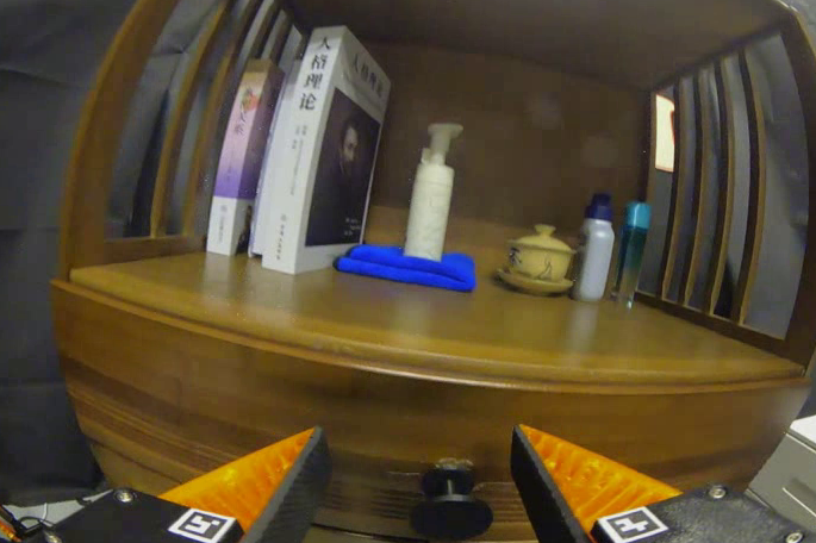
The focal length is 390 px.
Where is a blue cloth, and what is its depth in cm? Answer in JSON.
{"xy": [409, 266], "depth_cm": 37.8}
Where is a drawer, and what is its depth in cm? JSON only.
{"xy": [409, 420], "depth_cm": 17.4}
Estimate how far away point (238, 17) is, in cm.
27.9
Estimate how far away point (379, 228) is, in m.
0.52
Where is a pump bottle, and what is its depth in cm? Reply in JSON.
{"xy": [433, 193], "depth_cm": 41.0}
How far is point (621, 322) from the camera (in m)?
0.32
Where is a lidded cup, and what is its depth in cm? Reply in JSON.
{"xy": [539, 257], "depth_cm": 39.7}
